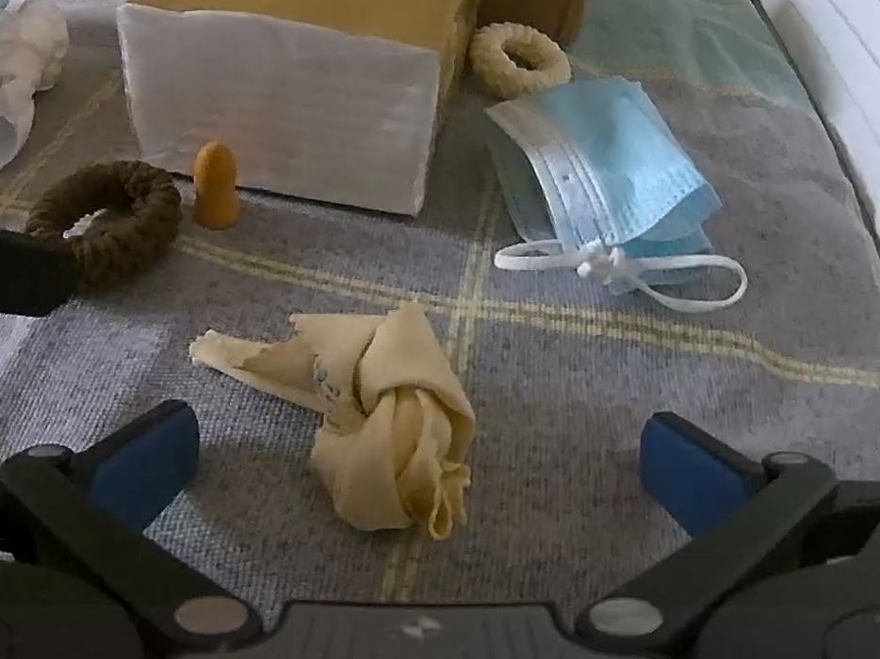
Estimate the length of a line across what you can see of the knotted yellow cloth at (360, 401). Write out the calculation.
True size ≈ 3.5 cm
Edges: (312, 447), (433, 334)
Size in pixels = sqrt((433 - 312)^2 + (447 - 334)^2) = 166 px
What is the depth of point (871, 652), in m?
0.044
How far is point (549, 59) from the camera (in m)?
0.279
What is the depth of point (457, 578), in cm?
13.3
